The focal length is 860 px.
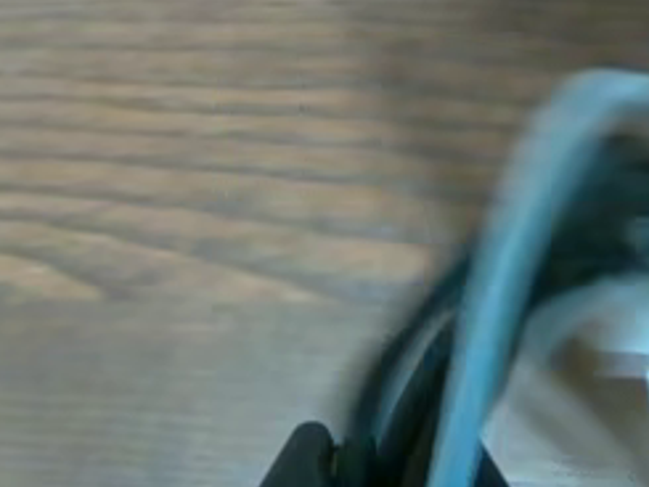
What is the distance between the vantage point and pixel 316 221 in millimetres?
277

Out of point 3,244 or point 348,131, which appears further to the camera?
point 3,244

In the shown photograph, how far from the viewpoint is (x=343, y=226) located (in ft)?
0.900

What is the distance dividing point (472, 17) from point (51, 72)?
146 millimetres

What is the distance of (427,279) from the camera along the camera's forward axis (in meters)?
0.267

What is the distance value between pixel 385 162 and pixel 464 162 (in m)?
0.025

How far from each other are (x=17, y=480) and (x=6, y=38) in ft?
0.492

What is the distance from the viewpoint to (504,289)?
26.0 cm

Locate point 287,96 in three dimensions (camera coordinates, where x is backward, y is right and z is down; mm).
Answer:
(-283, -12, -49)

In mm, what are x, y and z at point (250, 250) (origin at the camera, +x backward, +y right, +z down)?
(-280, -23, 2)

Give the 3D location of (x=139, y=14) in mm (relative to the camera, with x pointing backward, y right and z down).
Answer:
(-298, -64, -80)

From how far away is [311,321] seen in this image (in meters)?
0.274

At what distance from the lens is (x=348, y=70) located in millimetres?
279

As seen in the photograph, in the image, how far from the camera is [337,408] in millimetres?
269

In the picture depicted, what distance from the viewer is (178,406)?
0.280 meters

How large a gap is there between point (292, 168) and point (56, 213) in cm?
8.2

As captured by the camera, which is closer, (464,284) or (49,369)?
(464,284)

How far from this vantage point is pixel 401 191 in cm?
27.2

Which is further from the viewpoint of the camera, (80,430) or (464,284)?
(80,430)

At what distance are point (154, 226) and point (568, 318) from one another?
0.135m

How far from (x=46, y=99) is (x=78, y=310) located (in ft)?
0.244
